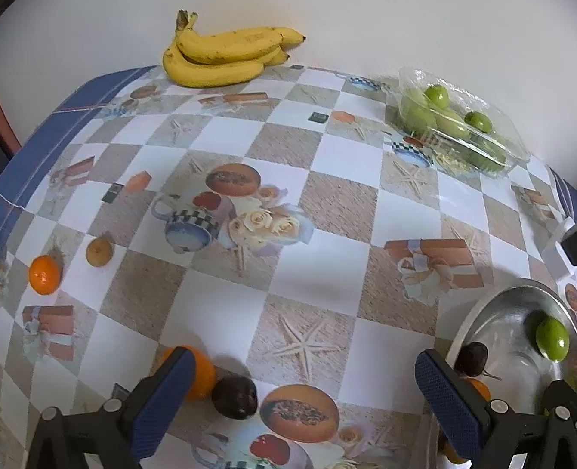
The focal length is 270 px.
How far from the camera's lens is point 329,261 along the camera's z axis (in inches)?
7.90

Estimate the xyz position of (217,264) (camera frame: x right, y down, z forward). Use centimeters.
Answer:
(-5.5, 2.2, 19.8)

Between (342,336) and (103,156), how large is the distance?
34.1cm

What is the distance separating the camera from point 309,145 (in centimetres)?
26.6

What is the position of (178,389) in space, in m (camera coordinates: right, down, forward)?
(-0.044, 0.059, 0.084)

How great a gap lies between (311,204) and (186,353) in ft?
0.536

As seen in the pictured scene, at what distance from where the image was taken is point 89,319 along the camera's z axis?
0.557 ft

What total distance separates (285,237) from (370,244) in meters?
0.069

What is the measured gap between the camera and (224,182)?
239 mm

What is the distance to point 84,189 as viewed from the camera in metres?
0.243

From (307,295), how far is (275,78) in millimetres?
337

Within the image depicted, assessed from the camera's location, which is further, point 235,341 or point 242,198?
point 242,198

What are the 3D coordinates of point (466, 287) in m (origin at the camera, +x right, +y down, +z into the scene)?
(0.156, 0.042, 0.191)

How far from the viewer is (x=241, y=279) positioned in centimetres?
19.3

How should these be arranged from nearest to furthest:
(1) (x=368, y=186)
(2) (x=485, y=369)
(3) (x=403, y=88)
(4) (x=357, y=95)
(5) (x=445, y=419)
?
(5) (x=445, y=419)
(2) (x=485, y=369)
(1) (x=368, y=186)
(3) (x=403, y=88)
(4) (x=357, y=95)

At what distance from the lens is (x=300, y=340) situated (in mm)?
170

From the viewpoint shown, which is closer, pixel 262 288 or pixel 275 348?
pixel 275 348

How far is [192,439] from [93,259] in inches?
6.44

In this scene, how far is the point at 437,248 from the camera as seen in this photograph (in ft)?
0.686

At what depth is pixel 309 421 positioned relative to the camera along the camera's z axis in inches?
5.53

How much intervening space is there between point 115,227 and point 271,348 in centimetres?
18.4

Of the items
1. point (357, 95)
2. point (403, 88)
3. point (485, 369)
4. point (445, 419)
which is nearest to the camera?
point (445, 419)

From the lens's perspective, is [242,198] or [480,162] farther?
[480,162]
